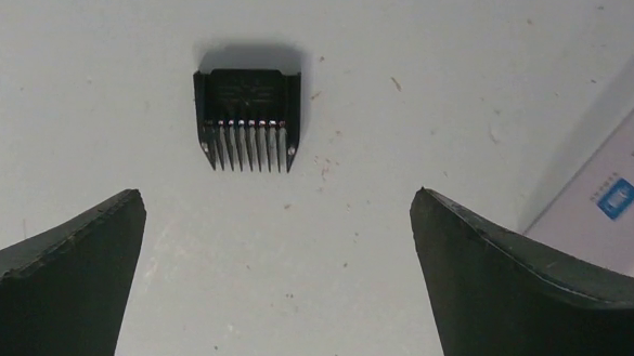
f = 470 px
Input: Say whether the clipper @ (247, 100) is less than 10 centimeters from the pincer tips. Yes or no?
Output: yes
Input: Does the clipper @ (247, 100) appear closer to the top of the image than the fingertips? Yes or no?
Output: yes
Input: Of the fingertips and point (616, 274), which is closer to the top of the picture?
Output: the fingertips
